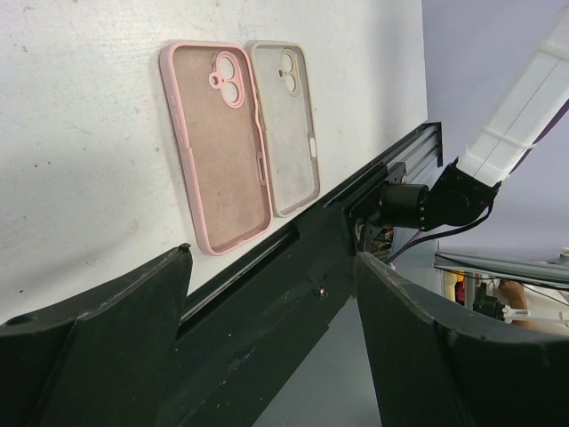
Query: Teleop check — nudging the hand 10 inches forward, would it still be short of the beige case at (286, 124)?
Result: no
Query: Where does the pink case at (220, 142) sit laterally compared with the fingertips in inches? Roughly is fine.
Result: left: 2 inches
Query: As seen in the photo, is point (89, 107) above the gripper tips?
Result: yes
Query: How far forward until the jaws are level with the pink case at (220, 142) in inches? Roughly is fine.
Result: roughly 5 inches
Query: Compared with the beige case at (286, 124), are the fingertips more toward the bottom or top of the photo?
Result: bottom
